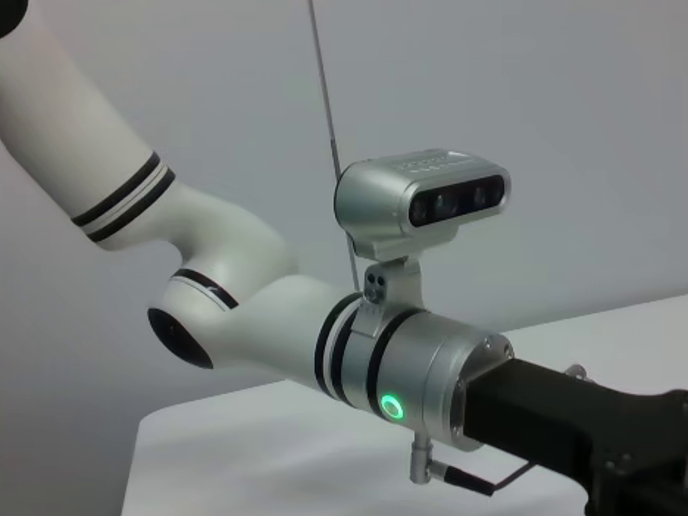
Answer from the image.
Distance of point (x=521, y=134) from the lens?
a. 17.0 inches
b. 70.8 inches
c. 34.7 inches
c
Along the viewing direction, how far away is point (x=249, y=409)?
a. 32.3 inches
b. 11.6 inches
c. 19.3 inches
a
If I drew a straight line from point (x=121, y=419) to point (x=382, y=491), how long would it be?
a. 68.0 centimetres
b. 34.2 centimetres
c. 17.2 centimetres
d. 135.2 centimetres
b
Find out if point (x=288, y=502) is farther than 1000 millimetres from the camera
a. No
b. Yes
a
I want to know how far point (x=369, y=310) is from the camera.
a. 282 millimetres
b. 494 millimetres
b
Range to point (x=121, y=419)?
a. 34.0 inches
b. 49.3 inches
a
